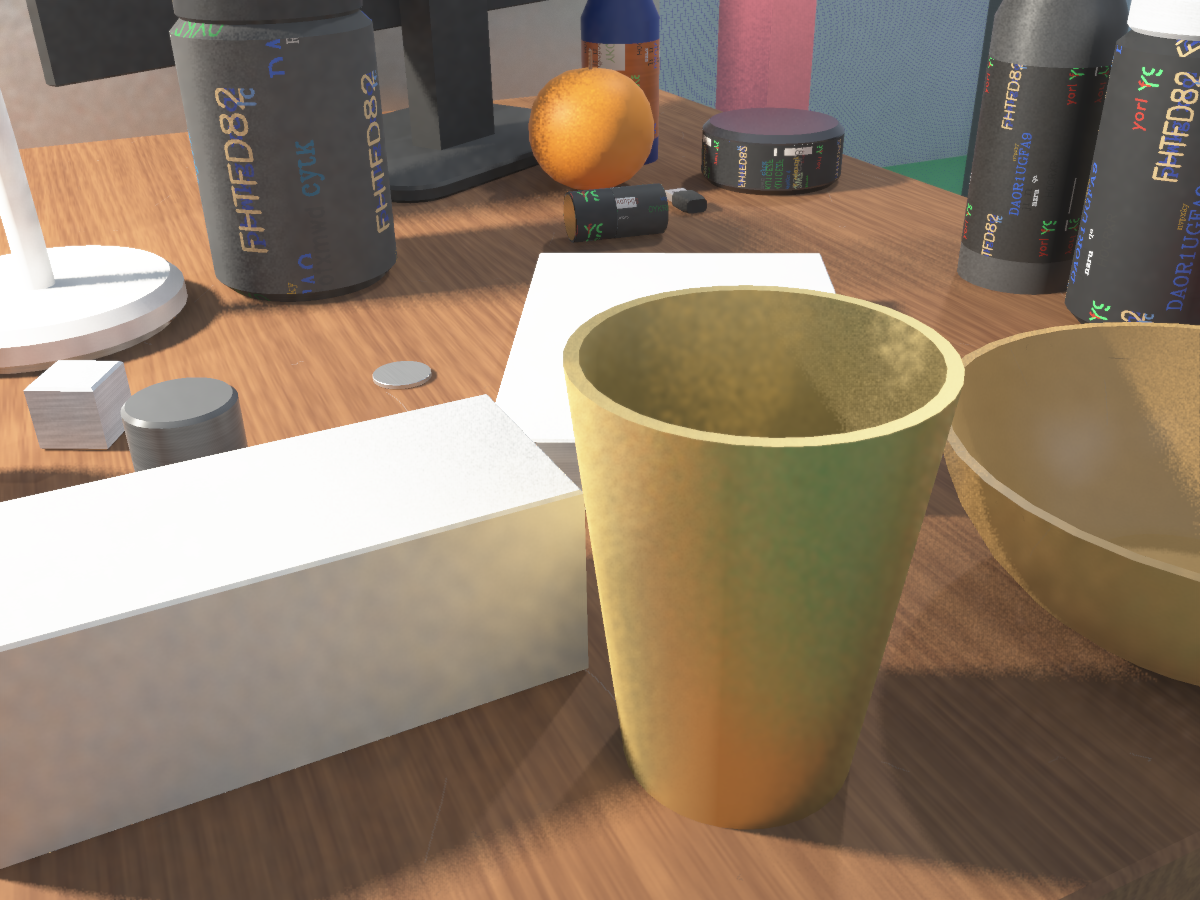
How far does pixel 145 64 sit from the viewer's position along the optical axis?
21.95 inches

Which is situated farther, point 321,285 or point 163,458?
point 321,285

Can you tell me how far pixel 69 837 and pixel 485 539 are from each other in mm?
104

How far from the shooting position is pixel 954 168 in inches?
168.92

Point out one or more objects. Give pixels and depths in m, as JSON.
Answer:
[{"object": "battery", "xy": [615, 212], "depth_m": 0.561}, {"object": "can", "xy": [772, 151], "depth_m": 0.630}]

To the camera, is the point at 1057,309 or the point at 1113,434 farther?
the point at 1057,309

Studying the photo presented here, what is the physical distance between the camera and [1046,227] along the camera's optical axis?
1.585 feet

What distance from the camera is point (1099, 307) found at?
1.464 feet

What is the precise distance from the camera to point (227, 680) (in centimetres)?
22.7

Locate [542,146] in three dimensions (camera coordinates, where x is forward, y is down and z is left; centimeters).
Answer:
(63.3, -17.5, 3.3)

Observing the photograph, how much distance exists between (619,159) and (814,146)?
0.113m

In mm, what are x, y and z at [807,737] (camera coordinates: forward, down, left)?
(215, 56, -41)

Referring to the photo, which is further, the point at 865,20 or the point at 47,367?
the point at 865,20

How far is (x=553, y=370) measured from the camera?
0.373m

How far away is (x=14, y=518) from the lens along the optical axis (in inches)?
9.50

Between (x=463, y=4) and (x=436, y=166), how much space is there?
0.110 metres

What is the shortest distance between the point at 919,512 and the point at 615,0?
550 mm

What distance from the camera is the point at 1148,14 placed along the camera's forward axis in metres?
0.401
